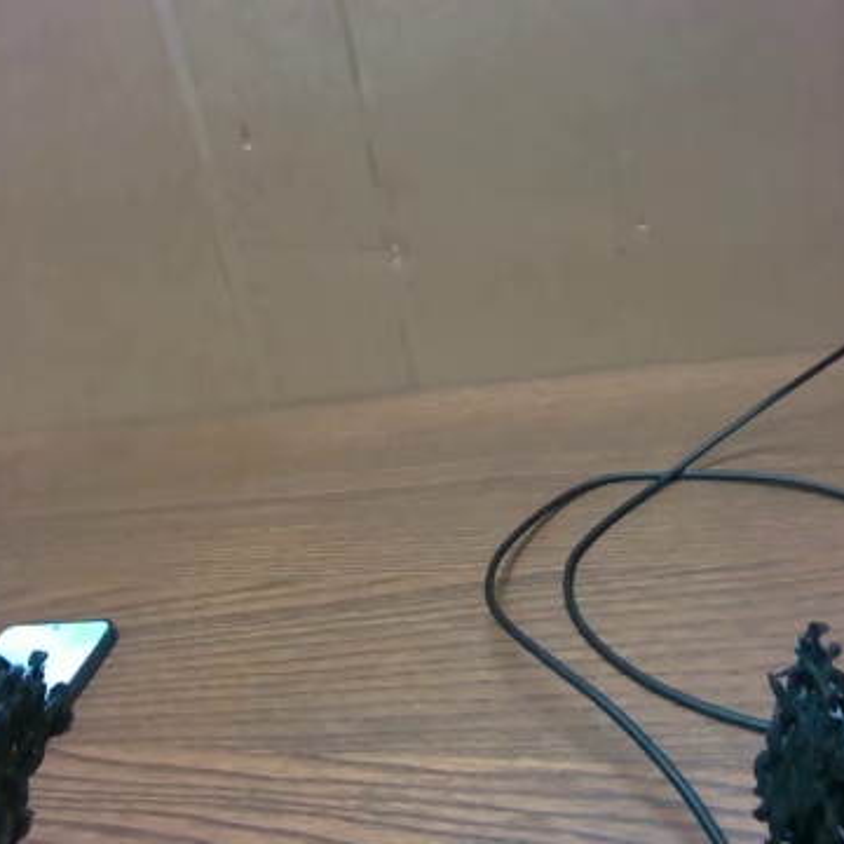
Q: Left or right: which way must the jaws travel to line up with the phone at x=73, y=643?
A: Horizontally, the phone at x=73, y=643 is offset from the gripper to the left.
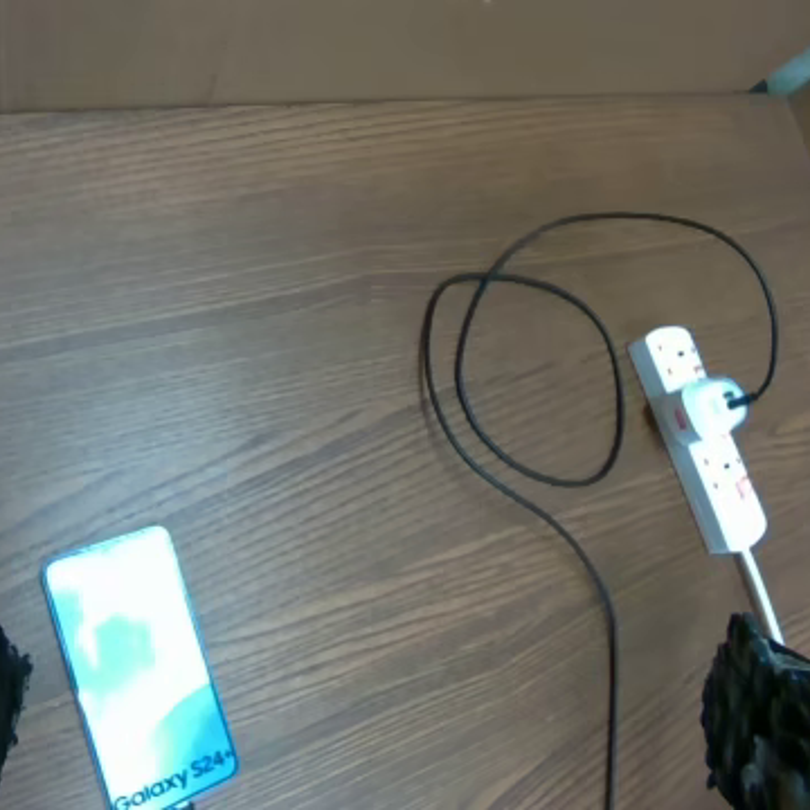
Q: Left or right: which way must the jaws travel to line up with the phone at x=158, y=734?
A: Horizontally, the phone at x=158, y=734 is offset from the gripper to the left.
